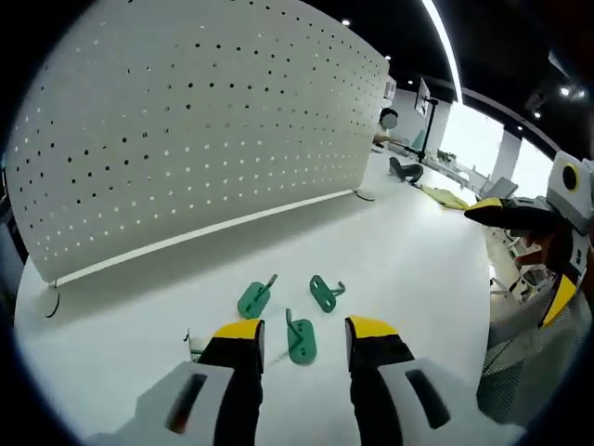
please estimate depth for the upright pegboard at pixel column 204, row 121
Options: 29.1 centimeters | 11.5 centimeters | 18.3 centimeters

18.3 centimeters

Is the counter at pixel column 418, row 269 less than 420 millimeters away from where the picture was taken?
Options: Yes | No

Yes

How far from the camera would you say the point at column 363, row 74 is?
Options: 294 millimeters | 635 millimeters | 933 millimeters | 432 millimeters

294 millimeters

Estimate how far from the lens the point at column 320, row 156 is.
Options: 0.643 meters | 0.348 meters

0.348 meters

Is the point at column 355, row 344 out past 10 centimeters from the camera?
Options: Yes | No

No

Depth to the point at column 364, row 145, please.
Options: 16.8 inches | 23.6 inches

16.8 inches

